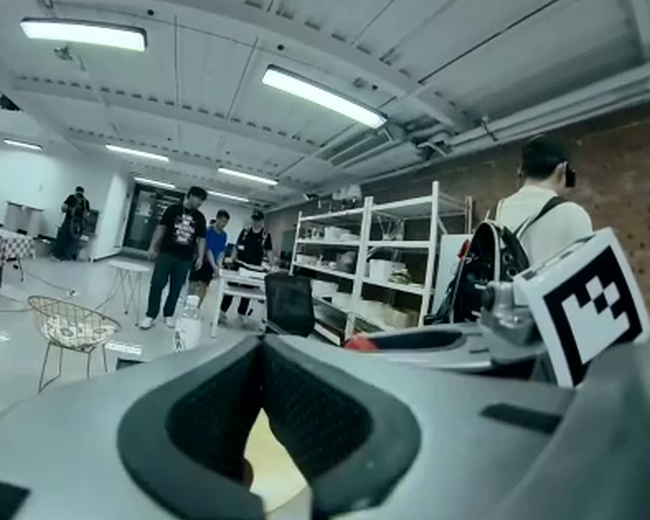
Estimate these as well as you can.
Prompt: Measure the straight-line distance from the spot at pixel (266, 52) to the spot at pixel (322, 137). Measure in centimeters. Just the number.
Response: 176.2

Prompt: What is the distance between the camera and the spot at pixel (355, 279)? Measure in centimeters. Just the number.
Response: 324.3

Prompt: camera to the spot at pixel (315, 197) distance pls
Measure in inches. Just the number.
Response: 175.8

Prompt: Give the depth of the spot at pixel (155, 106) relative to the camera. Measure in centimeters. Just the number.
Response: 241.6

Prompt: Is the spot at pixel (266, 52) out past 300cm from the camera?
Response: Nope

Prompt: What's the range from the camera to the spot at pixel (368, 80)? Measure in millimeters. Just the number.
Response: 1882

